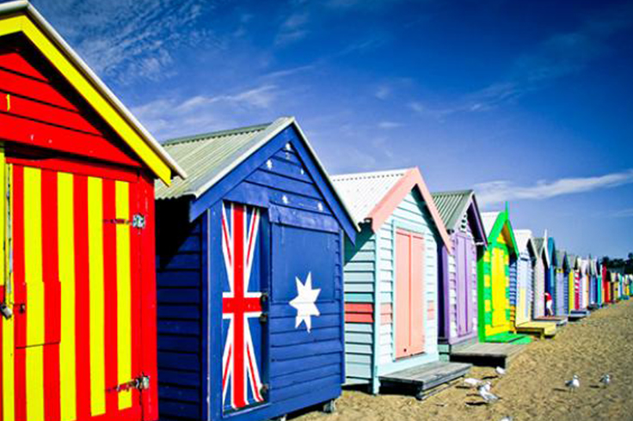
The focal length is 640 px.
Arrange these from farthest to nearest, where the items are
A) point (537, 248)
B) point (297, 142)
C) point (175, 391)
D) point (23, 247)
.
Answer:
point (537, 248)
point (297, 142)
point (175, 391)
point (23, 247)

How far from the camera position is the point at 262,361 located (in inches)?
295

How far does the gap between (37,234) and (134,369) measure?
1.57 metres

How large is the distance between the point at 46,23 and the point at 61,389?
2.83m

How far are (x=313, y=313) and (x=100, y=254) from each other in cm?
378

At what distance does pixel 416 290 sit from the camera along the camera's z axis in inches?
473

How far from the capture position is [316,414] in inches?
348

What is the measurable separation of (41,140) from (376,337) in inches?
264

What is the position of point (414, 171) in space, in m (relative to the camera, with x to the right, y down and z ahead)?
(1.84, -0.73, 11.92)

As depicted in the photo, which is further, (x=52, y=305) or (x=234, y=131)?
(x=234, y=131)

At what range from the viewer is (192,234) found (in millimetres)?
6672

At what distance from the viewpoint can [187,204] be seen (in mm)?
6453

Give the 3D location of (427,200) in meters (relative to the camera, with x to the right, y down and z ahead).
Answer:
(2.14, -0.19, 12.38)

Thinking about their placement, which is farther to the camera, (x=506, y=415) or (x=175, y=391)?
(x=506, y=415)

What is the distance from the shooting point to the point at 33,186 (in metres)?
4.88

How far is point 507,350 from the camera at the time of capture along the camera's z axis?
557 inches

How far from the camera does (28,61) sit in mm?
4895

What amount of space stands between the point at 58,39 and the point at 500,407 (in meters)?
7.96

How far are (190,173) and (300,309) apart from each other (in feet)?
7.75

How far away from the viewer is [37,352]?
190 inches

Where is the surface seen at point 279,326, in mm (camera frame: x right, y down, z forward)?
(-454, 1414, 7742)

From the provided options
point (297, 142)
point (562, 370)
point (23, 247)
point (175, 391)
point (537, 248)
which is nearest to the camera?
point (23, 247)

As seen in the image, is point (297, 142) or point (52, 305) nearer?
point (52, 305)
